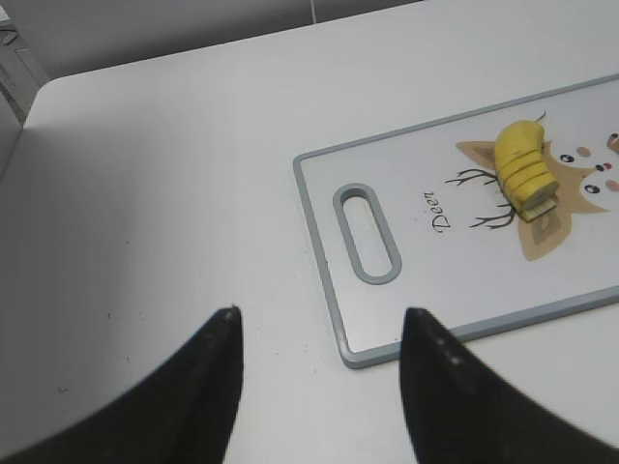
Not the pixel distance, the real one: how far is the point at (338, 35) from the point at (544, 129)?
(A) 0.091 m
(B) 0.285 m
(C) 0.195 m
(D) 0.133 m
B
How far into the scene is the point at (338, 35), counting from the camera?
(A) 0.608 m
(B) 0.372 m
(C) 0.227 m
A
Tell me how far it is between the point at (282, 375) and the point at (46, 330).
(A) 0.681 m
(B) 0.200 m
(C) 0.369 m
B
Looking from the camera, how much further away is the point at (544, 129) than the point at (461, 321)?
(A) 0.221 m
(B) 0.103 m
B
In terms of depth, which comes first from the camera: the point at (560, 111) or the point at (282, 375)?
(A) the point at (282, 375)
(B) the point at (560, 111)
A
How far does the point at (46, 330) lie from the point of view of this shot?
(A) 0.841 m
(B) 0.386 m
B
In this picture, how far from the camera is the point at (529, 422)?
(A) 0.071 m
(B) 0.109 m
A
